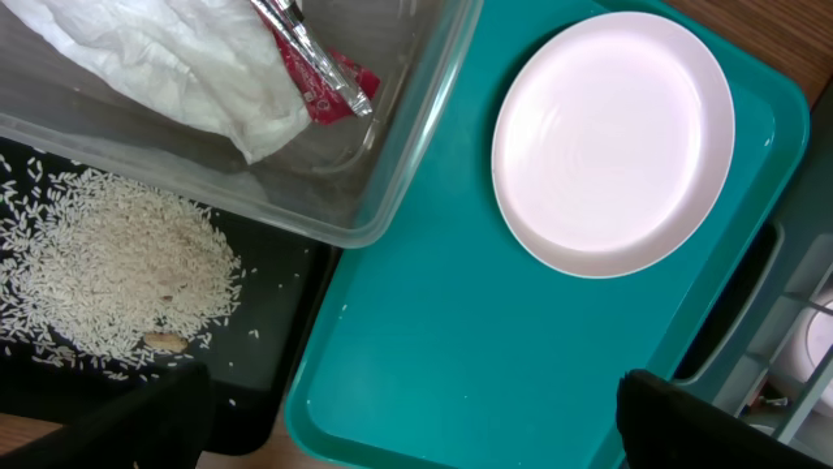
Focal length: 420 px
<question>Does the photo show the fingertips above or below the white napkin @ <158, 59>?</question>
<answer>below</answer>
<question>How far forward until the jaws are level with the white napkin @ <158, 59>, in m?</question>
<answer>0.181 m</answer>
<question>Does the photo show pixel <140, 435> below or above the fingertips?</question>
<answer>below</answer>
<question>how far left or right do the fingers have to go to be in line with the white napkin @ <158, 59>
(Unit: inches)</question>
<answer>5.7 in to the left</answer>
